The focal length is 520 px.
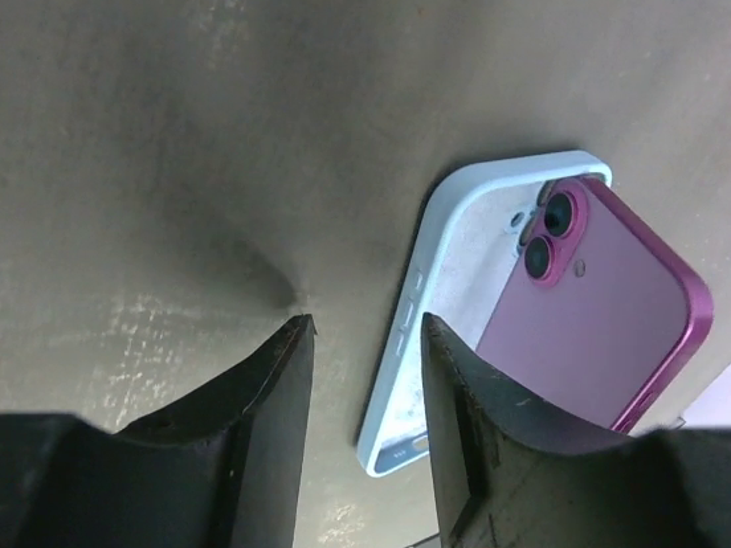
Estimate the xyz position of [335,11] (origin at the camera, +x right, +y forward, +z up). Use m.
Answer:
(-0.006, 0.101, 0.052)

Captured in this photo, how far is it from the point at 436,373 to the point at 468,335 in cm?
10.3

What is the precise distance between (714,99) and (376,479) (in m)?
0.232

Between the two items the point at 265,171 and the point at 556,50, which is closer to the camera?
the point at 265,171

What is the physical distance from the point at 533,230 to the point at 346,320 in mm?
72

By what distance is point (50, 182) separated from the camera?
93 millimetres

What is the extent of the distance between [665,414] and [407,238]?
64.6 cm

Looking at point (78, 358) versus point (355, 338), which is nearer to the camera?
point (78, 358)

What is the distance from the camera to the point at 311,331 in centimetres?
14.5

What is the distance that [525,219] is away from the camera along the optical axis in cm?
17.8

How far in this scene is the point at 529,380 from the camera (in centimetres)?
18.8

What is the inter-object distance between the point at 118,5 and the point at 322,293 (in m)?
0.091

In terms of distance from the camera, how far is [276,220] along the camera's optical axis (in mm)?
127

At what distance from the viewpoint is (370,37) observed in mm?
109

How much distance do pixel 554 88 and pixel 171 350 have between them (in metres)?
0.131

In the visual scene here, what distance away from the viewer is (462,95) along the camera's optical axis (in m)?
0.133

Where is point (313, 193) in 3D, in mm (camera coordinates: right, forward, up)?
(-13, 127, 20)

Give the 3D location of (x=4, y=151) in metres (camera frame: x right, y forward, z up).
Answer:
(-0.061, 0.086, 0.021)

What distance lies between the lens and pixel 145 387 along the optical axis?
0.139 metres

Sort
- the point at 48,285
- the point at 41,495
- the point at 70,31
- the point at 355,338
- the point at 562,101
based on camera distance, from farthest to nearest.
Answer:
the point at 355,338 > the point at 562,101 > the point at 48,285 > the point at 70,31 > the point at 41,495

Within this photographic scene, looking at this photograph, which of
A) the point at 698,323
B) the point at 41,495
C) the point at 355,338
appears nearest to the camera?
the point at 41,495

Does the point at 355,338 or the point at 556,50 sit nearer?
the point at 556,50

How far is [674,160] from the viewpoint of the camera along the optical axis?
8.75 inches
